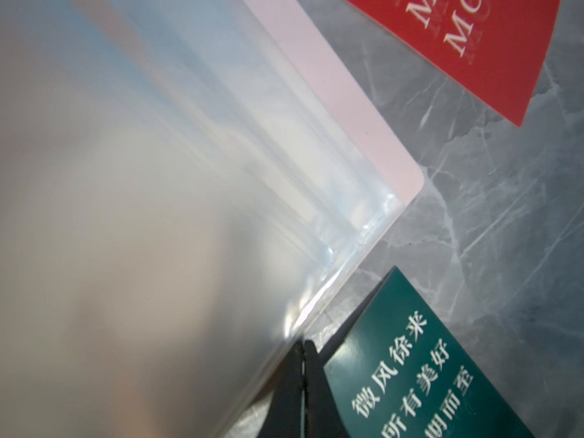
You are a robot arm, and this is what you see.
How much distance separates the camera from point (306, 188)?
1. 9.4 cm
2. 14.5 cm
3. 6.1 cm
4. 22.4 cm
1
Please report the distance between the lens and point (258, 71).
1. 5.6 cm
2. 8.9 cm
2
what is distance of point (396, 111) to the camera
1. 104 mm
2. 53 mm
1
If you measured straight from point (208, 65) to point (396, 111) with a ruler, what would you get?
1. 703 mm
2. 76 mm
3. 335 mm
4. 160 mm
2
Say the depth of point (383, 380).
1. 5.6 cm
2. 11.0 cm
2
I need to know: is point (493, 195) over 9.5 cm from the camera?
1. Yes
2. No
1
